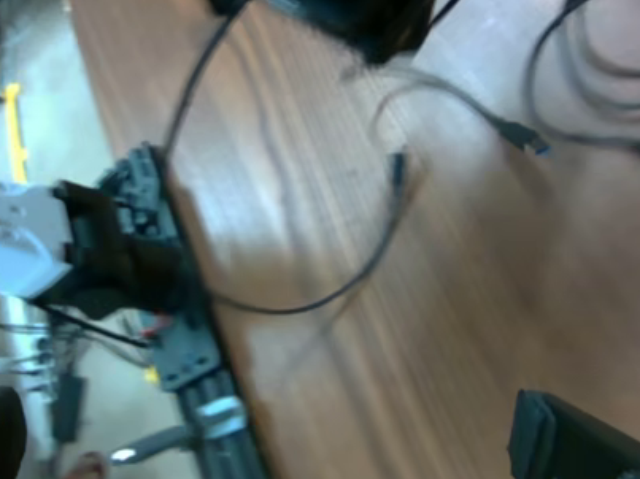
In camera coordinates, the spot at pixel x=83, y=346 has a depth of 1.598 m.
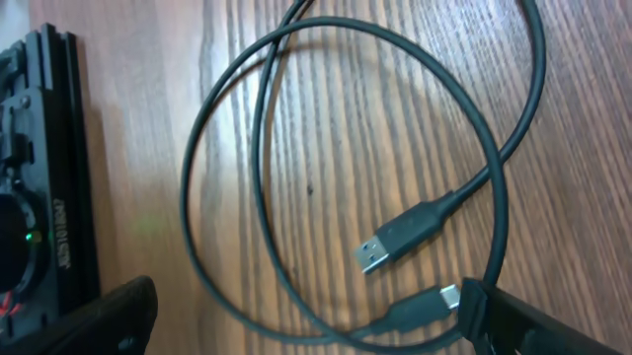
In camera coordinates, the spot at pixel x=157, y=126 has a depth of 0.202 m.
